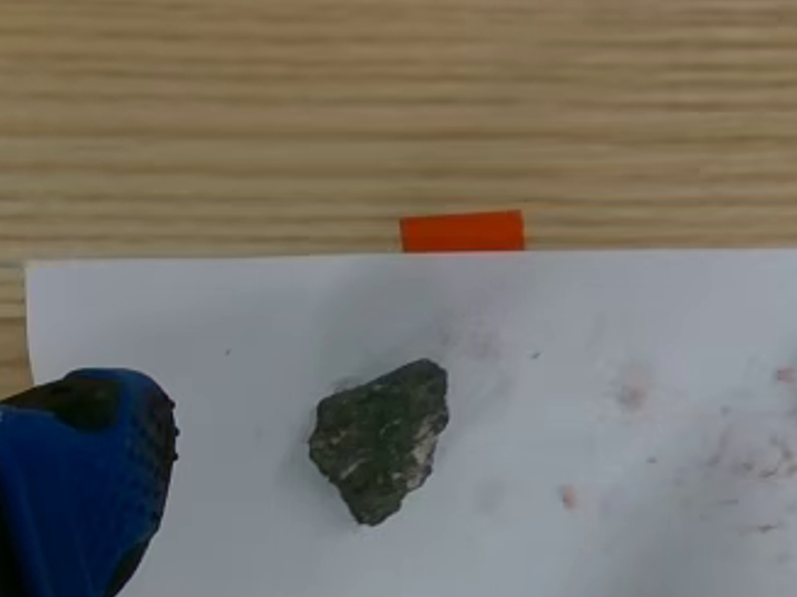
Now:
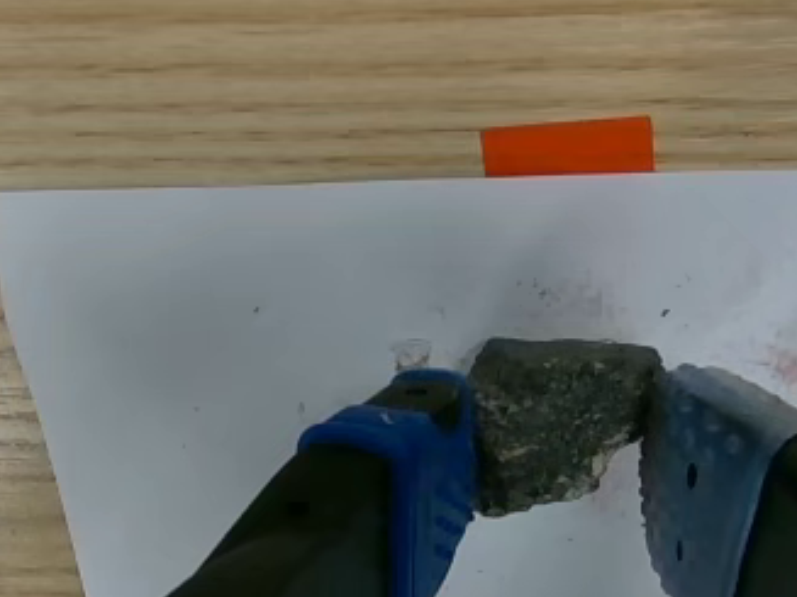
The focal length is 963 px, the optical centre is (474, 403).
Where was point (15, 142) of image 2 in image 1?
[49, 222]
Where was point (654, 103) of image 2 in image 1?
[524, 201]
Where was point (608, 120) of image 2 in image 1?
[490, 213]
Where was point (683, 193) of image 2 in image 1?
[546, 266]
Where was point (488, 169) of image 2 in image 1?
[405, 247]
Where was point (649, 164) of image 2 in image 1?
[520, 244]
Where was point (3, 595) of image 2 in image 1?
out of view
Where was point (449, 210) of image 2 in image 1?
[376, 277]
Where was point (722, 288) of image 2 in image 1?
[577, 336]
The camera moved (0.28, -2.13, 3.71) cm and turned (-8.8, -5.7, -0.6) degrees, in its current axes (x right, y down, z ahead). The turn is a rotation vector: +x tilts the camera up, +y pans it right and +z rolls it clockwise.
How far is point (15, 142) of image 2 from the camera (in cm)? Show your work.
Match in image 1: (49, 222)
Lens distortion: small
Corrected for the turn = (49, 222) rotated by (8.8, 5.7, 0.6) degrees = (147, 69)
Parallax in x = 147 - 15 = 132 px
Pixels from centre = 147 - 474 = -327 px
Depth = (focal length * move right - pixels from centre * move ahead) / parallax = (963 * 0.28 - (-327) * 3.71) / 132 = (269.64 - (-1213.17)) / 132 = 1482.81 / 132 = 11.2 cm
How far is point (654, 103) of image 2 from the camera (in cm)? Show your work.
Match in image 1: (524, 201)
Lens distortion: small
Corrected for the turn = (524, 201) rotated by (8.8, 5.7, 0.6) degrees = (629, 38)
Parallax in y = 38 - 103 = -65 px
Pixels from centre = 38 - 403 = -365 px
Depth = (focal length * move down - pixels from centre * move ahead) / parallax = (963 * (-2.13) - (-365) * 3.71) / (-65) = (-2051.19 - (-1354.15)) / (-65) = -697.04 / (-65) = 10.7 cm
